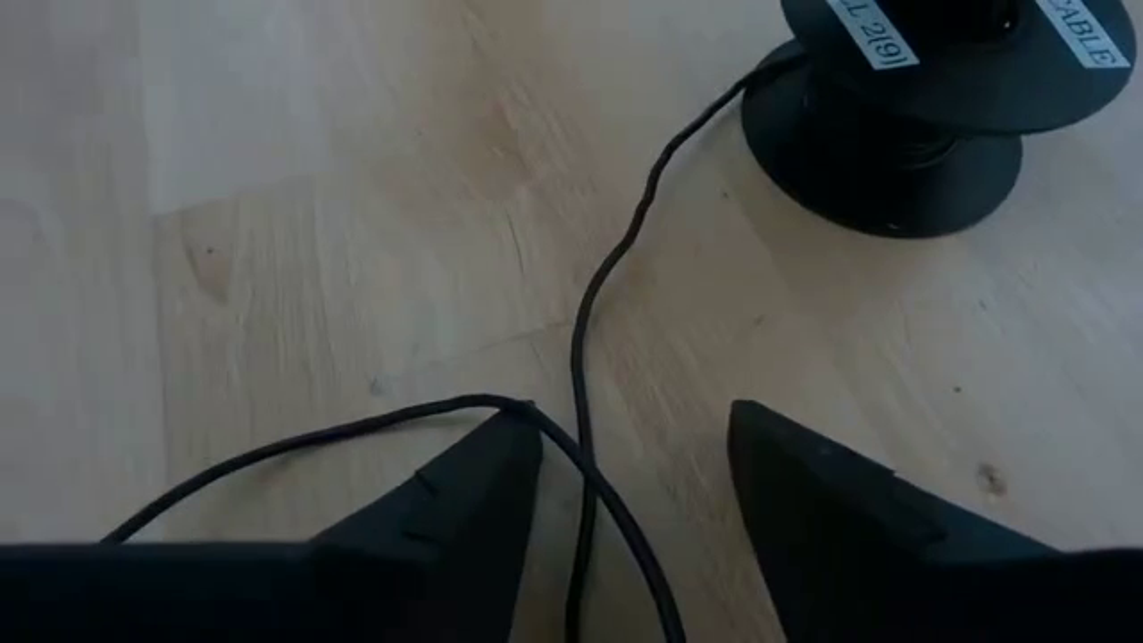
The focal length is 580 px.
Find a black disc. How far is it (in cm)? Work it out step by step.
Location: (886, 199)
Opposite edges: (743, 117), (998, 205)
Size in the image = sqrt((998 - 743)**2 + (205 - 117)**2) = 270 px
Real size ~ 6.3 cm
Depth = focal length * real size / size in the image = 580 * 6.3 / 270 = 13.5 cm
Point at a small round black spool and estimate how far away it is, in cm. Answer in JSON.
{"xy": [886, 143], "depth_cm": 12.9}
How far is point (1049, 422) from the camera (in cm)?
11.4
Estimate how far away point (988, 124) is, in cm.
10.3
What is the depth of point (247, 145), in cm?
14.3
